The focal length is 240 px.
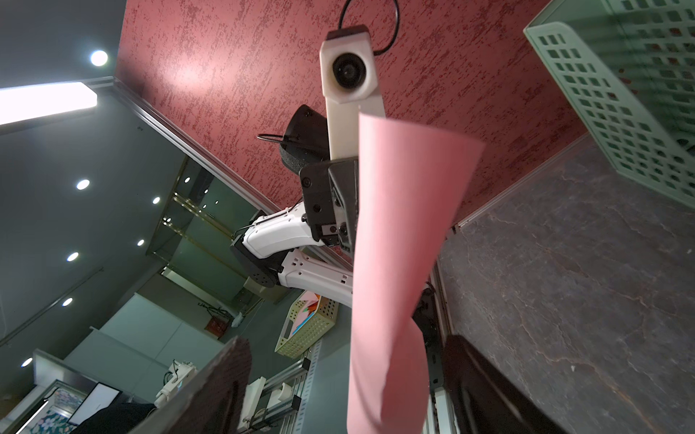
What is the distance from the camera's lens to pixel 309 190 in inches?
7.59

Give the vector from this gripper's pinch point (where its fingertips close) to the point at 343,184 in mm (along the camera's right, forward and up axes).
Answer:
(0, 68, 68)

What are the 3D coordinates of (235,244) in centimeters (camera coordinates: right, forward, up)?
(-19.1, 43.5, -5.3)

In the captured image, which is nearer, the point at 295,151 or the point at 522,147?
the point at 295,151

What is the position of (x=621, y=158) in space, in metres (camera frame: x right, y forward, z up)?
(0.415, 0.361, 0.074)

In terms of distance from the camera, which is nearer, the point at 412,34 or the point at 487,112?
the point at 412,34

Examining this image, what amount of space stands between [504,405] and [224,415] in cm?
8.5

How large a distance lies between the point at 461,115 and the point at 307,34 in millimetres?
393

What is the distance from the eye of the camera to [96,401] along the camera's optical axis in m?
2.170

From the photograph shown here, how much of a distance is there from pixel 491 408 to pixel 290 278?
0.430m

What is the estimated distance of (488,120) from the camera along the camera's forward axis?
569 millimetres

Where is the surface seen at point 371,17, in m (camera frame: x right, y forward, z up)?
(0.059, 0.509, 0.380)

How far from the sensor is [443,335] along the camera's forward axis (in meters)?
0.471

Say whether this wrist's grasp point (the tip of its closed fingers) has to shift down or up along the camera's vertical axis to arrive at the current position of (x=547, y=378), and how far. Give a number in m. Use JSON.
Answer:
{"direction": "down", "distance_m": 0.151}

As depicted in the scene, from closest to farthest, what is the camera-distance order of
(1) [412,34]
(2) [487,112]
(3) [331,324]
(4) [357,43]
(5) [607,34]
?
1. (4) [357,43]
2. (5) [607,34]
3. (1) [412,34]
4. (2) [487,112]
5. (3) [331,324]

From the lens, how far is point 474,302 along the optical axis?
46.8cm

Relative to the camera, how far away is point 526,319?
37.7cm

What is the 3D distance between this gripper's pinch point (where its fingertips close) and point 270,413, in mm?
912

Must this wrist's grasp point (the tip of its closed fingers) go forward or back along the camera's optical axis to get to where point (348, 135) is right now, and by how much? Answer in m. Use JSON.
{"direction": "forward", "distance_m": 0.088}

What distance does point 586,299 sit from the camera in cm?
33.2

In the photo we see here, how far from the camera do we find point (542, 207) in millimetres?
470

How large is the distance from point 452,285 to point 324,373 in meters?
0.453

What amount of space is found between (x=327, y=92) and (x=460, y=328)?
1.539 ft

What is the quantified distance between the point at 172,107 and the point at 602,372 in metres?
0.990

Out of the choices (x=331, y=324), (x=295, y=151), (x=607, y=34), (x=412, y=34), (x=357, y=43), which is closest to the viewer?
(x=357, y=43)

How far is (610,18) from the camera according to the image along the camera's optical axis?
314 mm

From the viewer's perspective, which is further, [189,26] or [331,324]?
[331,324]
